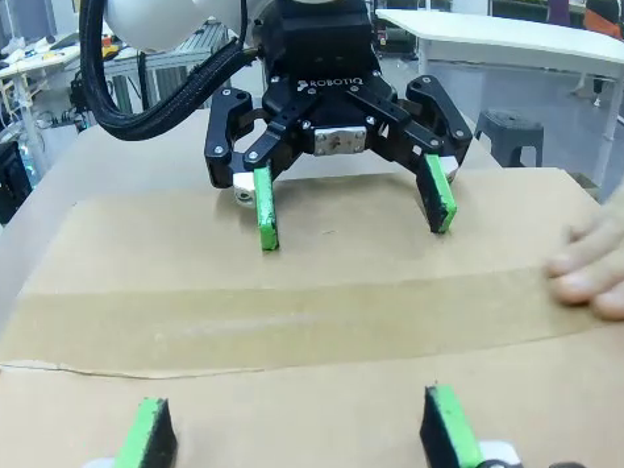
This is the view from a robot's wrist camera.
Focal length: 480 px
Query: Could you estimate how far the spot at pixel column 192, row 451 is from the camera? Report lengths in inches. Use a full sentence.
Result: The camera is separated from the spot at pixel column 192, row 451 by 5.7 in.
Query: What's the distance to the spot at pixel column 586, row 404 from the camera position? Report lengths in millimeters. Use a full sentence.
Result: The range from the camera to the spot at pixel column 586, row 404 is 152 mm.
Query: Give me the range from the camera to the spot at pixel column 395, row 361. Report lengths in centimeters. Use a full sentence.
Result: From the viewpoint of this photo, the spot at pixel column 395, row 361 is 17.9 cm away.
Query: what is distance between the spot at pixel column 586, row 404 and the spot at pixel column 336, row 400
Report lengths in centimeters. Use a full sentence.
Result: Measured point to point, the spot at pixel column 586, row 404 and the spot at pixel column 336, row 400 are 9.7 cm apart.
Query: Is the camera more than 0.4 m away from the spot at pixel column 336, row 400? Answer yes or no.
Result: No
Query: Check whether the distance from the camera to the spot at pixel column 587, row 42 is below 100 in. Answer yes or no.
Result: Yes
